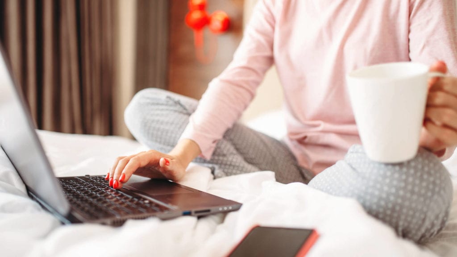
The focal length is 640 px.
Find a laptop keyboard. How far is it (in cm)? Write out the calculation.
Pixel: (105, 199)
Endpoints: (62, 188), (170, 209)
Size in the image = √((170 − 62)² + (209 − 188)²) = 110 px
Actual size ≈ 16.3 cm
Depth = focal length × actual size / size in the image = 640 × 16.3 / 110 = 94.8 cm
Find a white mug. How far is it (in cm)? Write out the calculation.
Pixel: (390, 108)
Endpoints: (387, 162), (392, 63)
Size in the image = √((392 − 387)² + (162 − 63)²) = 99 px
Actual size ≈ 12.4 cm
Depth = focal length × actual size / size in the image = 640 × 12.4 / 99 = 80.2 cm
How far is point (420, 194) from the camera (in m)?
0.862
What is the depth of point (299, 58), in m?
1.403
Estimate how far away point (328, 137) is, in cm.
134.6
